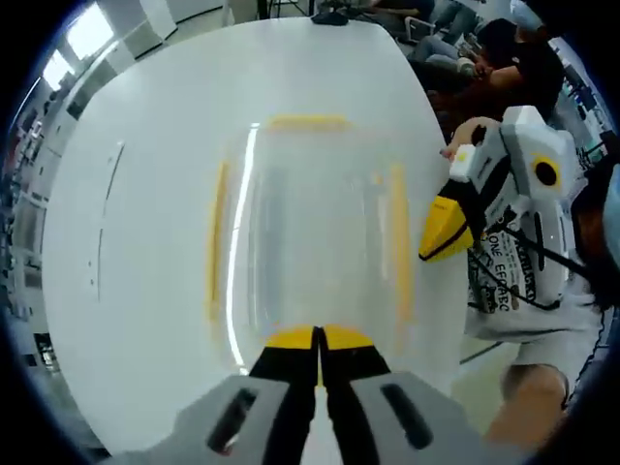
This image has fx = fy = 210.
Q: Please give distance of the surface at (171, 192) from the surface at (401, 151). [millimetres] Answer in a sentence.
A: The direct distance between the surface at (171, 192) and the surface at (401, 151) works out to 300 millimetres.
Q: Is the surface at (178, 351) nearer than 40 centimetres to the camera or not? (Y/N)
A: Y.
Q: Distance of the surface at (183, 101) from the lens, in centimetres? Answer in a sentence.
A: The distance between the lens and the surface at (183, 101) is 25 centimetres.
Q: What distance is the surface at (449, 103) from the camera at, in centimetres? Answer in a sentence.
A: The camera sees the surface at (449, 103) at a depth of 50 centimetres.
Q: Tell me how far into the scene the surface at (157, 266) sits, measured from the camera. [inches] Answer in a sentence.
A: Measured from the camera, the surface at (157, 266) is 8 inches away.
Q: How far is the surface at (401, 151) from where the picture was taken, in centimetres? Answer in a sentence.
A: The range from the camera to the surface at (401, 151) is 23 centimetres.
